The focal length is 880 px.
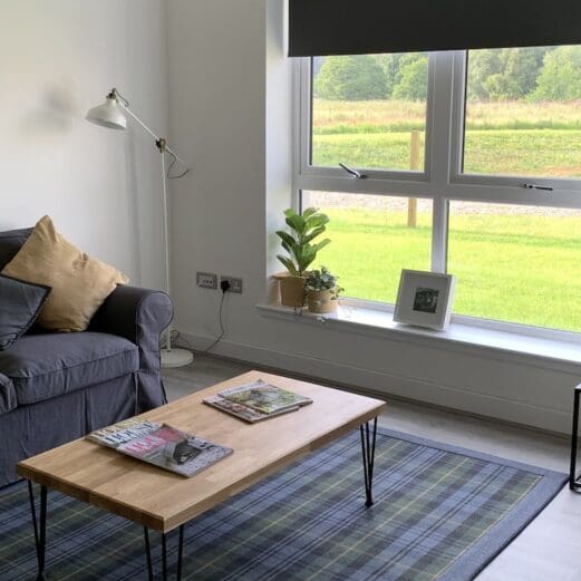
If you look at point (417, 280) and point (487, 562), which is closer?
point (487, 562)

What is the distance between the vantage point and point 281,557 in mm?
2823

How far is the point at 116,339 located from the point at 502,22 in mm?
2215

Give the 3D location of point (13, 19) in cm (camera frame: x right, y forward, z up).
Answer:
(-130, 410, 127)

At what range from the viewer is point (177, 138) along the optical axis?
4982 millimetres

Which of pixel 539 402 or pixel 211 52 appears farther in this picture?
pixel 211 52

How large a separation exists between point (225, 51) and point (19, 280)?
5.83 ft

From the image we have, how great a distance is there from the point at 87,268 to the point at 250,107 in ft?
4.38

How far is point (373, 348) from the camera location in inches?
174

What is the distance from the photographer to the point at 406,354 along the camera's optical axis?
170 inches

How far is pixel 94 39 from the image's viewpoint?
14.8ft

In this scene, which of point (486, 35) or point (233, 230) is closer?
point (486, 35)

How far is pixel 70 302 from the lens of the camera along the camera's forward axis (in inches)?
149

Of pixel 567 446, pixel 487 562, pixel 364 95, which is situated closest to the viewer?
pixel 487 562

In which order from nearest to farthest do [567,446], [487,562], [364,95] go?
[487,562], [567,446], [364,95]

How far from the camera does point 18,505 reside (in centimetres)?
314

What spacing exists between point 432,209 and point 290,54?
1130 millimetres

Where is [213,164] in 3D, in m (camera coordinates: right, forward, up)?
(-0.43, 4.87, 0.70)

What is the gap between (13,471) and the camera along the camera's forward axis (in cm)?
331

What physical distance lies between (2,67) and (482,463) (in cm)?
279

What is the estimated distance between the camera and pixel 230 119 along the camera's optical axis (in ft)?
15.6

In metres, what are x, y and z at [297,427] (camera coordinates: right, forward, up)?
(0.02, 2.87, -0.45)

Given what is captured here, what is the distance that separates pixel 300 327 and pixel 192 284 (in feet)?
2.62
